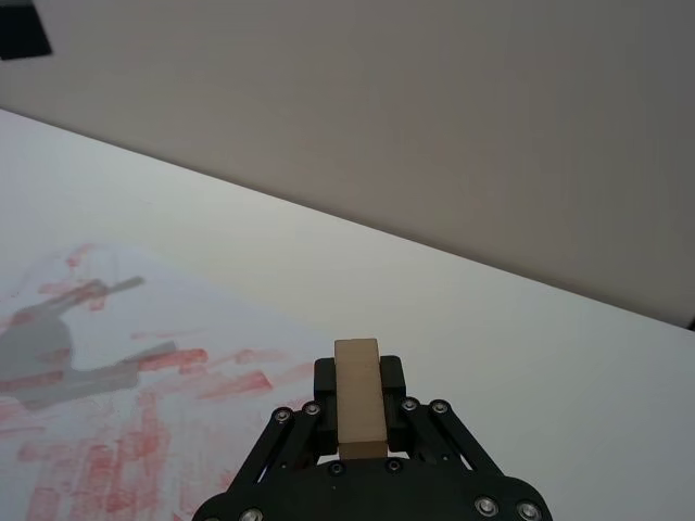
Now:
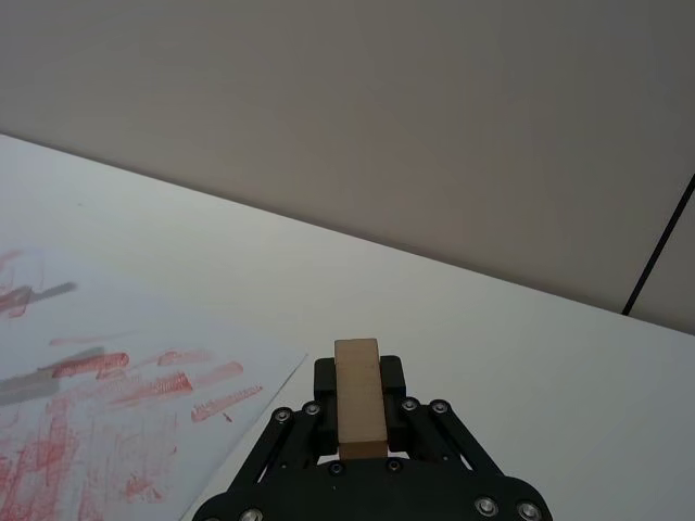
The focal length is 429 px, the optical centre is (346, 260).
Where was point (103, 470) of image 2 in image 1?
[197, 463]
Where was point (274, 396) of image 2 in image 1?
hidden
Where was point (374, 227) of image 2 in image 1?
[433, 230]
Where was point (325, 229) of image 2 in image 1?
[383, 230]
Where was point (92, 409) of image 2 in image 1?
[179, 403]
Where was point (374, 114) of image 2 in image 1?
[443, 118]
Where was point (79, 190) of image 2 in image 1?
[140, 186]
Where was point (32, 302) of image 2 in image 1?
[108, 295]
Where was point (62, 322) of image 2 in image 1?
[140, 317]
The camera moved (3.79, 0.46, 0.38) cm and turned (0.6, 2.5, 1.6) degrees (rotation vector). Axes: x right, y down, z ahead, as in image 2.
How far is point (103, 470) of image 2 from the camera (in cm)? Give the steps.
Match in image 1: (197, 463)
Lens distortion: small
Corrected for the turn = (197, 463) rotated by (-0.6, -2.5, -1.6) degrees = (181, 476)
Parallax in x = 181 − 103 = 78 px
Pixels from centre = 181 − 346 = -165 px
Depth = (focal length × move right − pixels from centre × move ahead) ÷ parallax = (429 × 3.79 − (-165) × 0.38) ÷ 78 = (1625.91 − (-62.7)) ÷ 78 = 1688.61 ÷ 78 = 21.6 cm
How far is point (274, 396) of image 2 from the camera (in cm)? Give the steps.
Match in image 1: hidden, so can't triangulate
Estimated depth ≈ 25.9 cm
